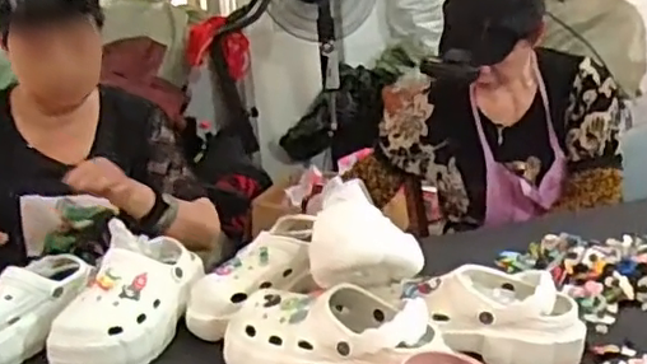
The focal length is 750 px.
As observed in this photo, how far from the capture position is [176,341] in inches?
37.32

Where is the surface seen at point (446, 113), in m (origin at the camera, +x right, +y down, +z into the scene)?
(0.243, -0.134, 1.491)

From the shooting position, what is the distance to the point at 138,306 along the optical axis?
0.906 meters

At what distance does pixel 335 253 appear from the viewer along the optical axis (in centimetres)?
80.5

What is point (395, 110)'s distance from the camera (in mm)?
1523

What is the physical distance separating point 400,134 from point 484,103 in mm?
181

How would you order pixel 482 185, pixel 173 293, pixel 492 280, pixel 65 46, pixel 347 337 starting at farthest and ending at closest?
pixel 482 185
pixel 65 46
pixel 173 293
pixel 492 280
pixel 347 337

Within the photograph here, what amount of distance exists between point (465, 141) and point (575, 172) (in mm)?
213

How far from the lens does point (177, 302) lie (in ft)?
3.174

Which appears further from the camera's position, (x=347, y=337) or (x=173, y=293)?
(x=173, y=293)

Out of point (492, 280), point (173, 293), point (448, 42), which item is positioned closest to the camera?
point (492, 280)

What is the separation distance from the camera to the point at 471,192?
1513 millimetres

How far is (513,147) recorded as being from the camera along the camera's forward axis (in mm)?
1454

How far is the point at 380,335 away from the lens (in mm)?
746

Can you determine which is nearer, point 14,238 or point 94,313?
point 94,313

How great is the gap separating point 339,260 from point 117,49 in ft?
7.028

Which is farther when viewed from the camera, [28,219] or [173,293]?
[28,219]

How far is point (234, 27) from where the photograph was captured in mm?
2915

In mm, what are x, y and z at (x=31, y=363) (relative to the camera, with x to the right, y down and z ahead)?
(-368, 229, 921)

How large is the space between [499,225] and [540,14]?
41.4cm

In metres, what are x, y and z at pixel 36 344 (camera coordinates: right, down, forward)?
(-0.364, 0.206, 0.928)

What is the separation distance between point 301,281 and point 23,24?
0.581 m

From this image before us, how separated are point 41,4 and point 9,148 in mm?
282
